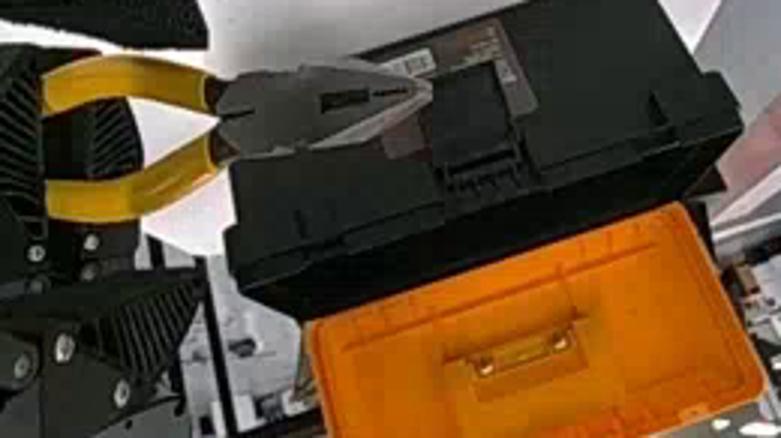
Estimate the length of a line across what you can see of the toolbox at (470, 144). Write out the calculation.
True size ≈ 32.5 cm
Endpoints: (238, 220), (697, 70)
Apparent size = √((697 − 238)² + (220 − 70)²) = 483 px
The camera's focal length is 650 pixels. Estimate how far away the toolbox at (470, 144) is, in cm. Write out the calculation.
Distance from the camera = focal length × true size / apparent size = 650 × 32.5 / 483 = 43.7 cm
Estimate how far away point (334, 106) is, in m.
0.17
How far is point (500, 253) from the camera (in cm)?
57.4
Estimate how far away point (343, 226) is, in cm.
41.8
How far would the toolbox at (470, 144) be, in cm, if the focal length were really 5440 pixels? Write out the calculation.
Distance from the camera = focal length × true size / apparent size = 5440 × 32.5 / 483 = 366.0 cm
